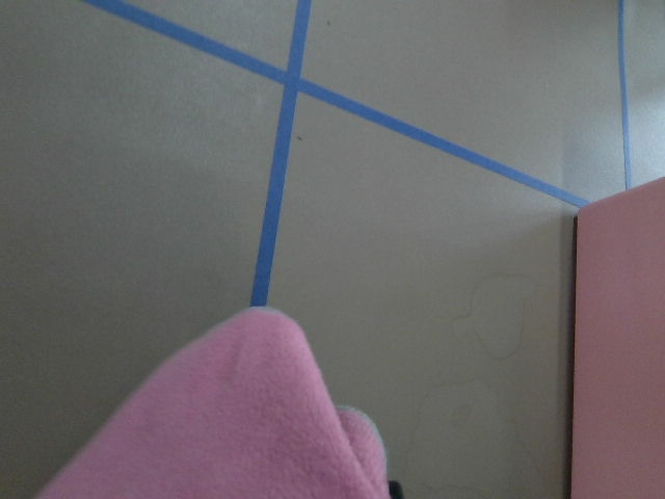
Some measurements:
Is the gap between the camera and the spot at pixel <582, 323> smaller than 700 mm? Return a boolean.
true

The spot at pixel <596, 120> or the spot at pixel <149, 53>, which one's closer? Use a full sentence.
Between the spot at pixel <149, 53> and the spot at pixel <596, 120>, the one closer to the camera is the spot at pixel <149, 53>.

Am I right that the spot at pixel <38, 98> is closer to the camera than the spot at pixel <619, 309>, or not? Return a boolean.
true

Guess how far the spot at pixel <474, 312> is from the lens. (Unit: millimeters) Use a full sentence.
The photo places the spot at pixel <474, 312> at a depth of 373 mm.

